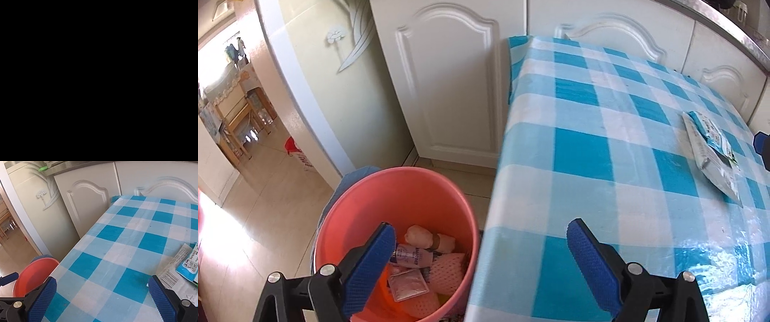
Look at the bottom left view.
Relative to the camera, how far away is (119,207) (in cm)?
41.6

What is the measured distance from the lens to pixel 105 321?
0.169 m

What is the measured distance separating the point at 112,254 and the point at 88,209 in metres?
0.458

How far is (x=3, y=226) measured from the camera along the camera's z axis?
2136 mm

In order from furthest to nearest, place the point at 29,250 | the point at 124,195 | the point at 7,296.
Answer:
the point at 29,250, the point at 7,296, the point at 124,195

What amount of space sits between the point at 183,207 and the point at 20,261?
1.718m

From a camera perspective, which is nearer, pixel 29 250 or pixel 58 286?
pixel 58 286

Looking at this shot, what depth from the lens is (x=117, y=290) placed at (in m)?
0.205

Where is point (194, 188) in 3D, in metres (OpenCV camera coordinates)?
(0.316, -0.178, 0.305)

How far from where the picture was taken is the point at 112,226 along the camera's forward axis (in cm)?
34.2

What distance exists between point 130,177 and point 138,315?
1.456 ft

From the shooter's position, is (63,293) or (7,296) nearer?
(63,293)

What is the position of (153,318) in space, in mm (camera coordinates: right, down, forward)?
(81, 115, 151)

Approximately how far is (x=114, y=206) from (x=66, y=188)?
0.370m

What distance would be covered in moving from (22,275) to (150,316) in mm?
457

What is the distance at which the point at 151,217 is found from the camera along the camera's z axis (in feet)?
1.090

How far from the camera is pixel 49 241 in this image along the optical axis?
2.704 feet

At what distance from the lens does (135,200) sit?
429 mm

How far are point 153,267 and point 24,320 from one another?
0.719 feet

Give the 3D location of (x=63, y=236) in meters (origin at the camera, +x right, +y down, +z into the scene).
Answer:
(-0.266, -0.036, 0.918)

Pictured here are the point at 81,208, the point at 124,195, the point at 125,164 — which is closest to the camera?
the point at 125,164

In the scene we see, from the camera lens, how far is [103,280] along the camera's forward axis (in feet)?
0.744

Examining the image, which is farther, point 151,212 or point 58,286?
point 151,212
